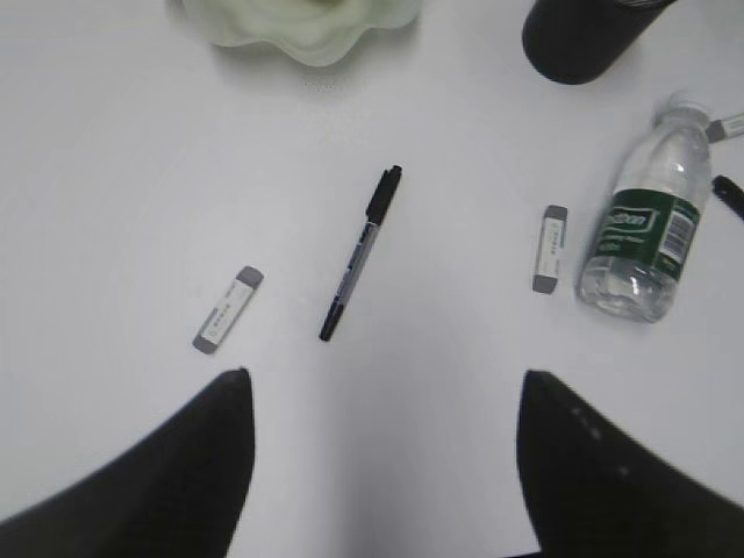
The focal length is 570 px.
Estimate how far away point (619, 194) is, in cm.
40.4
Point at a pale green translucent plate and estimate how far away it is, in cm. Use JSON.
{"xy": [316, 31], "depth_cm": 42.7}
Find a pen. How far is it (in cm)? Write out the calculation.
Location: (378, 206)
Endpoints: (322, 340), (395, 165)
Size in the image = √((395 − 322)² + (340 − 165)²) = 190 px
Actual size ≈ 13.8 cm
Distance = focal length × actual size ÷ size in the image = 570 × 13.8 ÷ 190 = 41.4 cm
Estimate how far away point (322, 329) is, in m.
0.40
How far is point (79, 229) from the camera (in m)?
0.40
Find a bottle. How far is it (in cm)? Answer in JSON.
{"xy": [634, 266], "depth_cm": 37.3}
